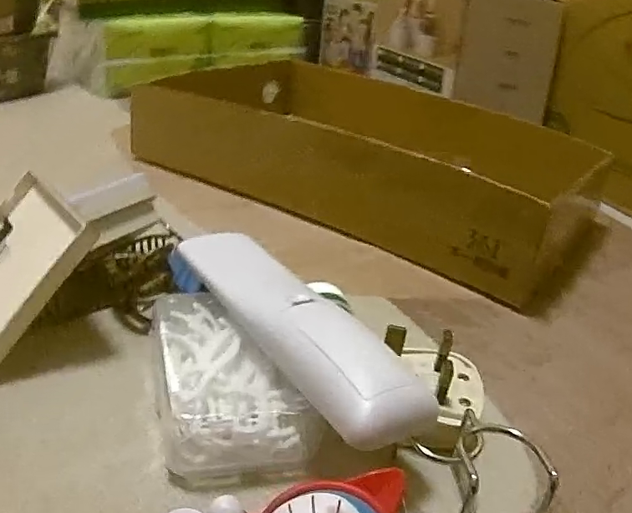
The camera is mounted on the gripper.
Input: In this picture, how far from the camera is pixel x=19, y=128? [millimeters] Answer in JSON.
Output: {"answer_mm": 600}
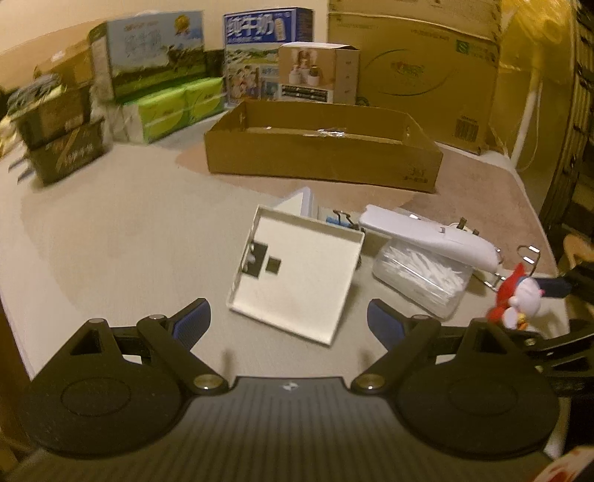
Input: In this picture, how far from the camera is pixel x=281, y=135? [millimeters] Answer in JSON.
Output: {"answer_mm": 346}
